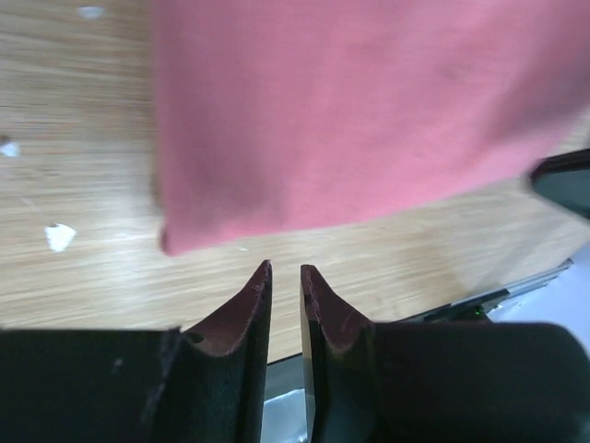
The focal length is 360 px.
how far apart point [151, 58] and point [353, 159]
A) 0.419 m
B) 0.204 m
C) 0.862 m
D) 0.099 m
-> D
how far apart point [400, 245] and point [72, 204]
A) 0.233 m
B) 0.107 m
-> A
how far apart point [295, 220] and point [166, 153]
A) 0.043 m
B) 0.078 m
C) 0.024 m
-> B
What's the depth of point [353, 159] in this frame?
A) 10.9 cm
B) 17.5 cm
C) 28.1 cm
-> B
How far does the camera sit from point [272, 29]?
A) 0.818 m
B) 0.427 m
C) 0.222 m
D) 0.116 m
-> D
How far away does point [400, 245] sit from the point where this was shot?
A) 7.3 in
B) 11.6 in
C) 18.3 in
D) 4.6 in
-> B
